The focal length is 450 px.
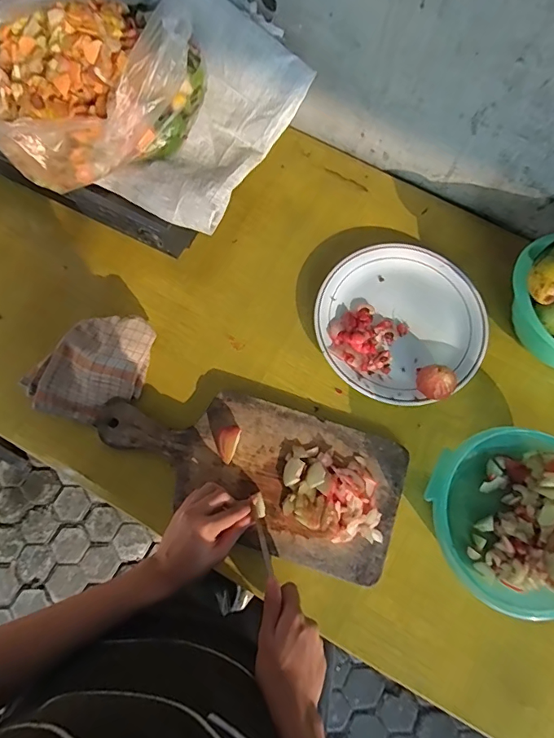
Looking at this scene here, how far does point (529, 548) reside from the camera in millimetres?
515

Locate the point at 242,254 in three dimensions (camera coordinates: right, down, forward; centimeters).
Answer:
(-4.9, -16.2, 64.2)

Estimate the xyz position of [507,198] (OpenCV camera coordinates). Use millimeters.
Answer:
(320, -238, 631)

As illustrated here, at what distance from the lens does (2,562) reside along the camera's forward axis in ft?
4.04

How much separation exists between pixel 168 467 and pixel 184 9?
504mm

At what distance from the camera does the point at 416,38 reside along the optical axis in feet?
1.64

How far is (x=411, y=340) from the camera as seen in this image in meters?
0.60

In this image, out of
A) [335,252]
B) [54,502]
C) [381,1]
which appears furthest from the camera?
[54,502]

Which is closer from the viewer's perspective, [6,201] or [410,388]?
[410,388]

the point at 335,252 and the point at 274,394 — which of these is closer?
the point at 274,394

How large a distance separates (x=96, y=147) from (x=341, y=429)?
426 mm

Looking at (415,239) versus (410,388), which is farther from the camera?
(415,239)

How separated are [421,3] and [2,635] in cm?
70.9

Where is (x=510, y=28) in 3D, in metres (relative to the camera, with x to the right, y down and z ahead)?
(0.230, -0.336, 0.447)

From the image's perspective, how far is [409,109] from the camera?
584mm

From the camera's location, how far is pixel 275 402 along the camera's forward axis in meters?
0.59

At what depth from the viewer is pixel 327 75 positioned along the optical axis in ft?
1.96

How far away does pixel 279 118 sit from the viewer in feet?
1.83

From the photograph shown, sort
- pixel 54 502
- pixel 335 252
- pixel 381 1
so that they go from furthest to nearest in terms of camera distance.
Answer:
1. pixel 54 502
2. pixel 335 252
3. pixel 381 1

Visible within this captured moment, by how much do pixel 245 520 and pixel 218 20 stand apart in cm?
57.7

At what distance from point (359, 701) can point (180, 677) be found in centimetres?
97.3

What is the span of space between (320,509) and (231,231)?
39.7 cm

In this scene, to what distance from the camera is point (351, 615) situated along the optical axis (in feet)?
1.68
